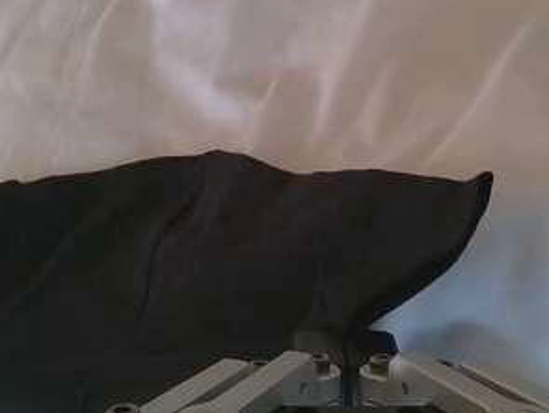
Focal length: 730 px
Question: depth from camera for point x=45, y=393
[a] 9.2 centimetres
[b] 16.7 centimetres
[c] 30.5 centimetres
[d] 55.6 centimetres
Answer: [c] 30.5 centimetres

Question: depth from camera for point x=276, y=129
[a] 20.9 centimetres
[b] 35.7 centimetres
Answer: [b] 35.7 centimetres

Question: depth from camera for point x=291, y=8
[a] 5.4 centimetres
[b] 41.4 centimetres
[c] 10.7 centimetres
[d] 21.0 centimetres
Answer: [b] 41.4 centimetres

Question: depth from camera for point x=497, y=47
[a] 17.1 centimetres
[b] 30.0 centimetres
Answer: [b] 30.0 centimetres

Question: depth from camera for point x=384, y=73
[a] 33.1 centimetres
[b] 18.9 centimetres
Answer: [a] 33.1 centimetres

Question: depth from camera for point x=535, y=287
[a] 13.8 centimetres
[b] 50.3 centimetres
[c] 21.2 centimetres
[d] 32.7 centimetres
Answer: [c] 21.2 centimetres

